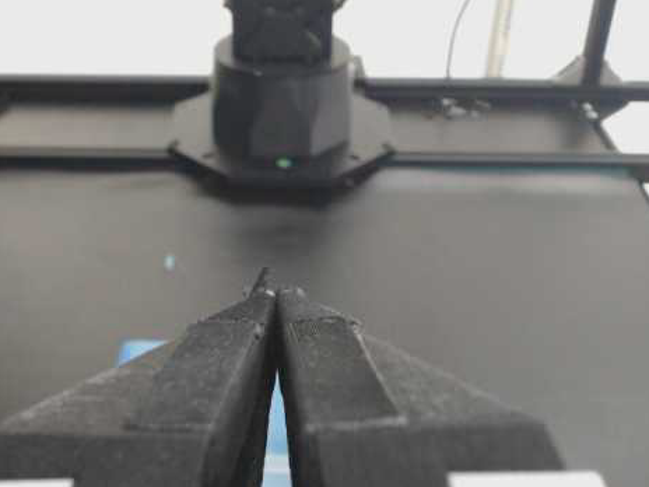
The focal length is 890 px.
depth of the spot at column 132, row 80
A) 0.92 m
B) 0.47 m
A
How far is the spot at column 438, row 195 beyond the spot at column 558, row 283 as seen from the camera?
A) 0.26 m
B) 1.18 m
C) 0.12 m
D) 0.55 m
C
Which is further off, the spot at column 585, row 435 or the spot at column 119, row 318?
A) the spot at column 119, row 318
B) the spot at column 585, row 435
A
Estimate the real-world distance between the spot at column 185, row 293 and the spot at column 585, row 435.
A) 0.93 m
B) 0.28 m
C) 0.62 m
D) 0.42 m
B
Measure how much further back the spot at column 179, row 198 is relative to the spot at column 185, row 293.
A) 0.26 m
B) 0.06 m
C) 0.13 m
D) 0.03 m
C
